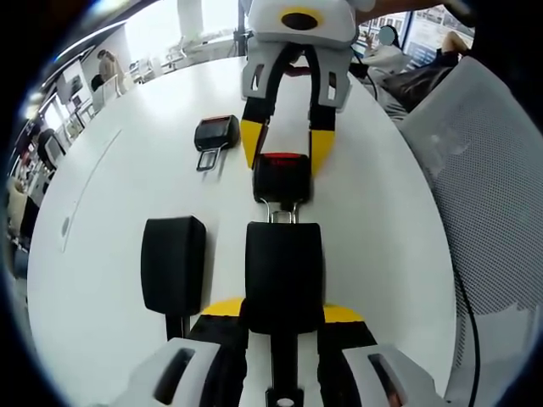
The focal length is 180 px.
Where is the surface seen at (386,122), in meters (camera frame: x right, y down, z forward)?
(0.185, -0.164, 0.241)

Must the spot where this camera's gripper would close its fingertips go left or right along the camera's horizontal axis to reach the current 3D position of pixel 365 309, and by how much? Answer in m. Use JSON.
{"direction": "right", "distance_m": 0.067}

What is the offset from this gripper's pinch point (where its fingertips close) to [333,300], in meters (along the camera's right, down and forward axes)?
(0.038, 0.007, 0.010)

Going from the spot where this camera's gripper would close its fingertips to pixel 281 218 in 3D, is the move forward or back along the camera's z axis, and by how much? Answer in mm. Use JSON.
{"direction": "forward", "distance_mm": 37}

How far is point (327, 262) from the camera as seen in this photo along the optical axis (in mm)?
139

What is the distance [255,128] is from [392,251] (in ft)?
0.562

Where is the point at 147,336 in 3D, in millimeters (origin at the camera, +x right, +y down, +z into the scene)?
(-119, 107, 100)

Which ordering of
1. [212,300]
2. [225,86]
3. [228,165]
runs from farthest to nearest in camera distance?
[225,86]
[228,165]
[212,300]

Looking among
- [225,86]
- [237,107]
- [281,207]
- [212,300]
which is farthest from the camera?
[225,86]

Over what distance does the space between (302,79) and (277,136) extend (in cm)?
22.6

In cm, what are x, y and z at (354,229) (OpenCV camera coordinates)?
(6.7, 1.2, 15.3)

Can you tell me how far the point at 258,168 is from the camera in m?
0.151

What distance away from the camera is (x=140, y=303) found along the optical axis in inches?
4.47

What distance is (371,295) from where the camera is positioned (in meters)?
0.127

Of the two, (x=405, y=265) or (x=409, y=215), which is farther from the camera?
(x=409, y=215)

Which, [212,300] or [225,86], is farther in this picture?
[225,86]

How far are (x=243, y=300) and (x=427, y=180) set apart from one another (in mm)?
270

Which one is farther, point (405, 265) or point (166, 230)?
point (405, 265)

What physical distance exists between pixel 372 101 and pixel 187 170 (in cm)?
36.0

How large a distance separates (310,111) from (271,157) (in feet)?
0.182

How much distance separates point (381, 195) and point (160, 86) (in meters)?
0.605

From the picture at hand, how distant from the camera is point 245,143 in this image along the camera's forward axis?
0.518ft

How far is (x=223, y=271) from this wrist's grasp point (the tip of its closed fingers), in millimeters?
53

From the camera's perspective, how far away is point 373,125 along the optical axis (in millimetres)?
231

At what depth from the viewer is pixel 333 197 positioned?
0.548 ft

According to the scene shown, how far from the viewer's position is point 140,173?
17.7cm

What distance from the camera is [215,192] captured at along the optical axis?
0.165 metres
